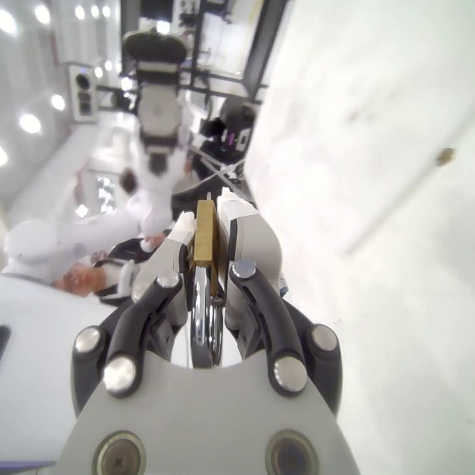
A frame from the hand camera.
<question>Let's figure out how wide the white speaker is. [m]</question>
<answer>0.030 meters</answer>
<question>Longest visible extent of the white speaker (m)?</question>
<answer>0.065 meters</answer>
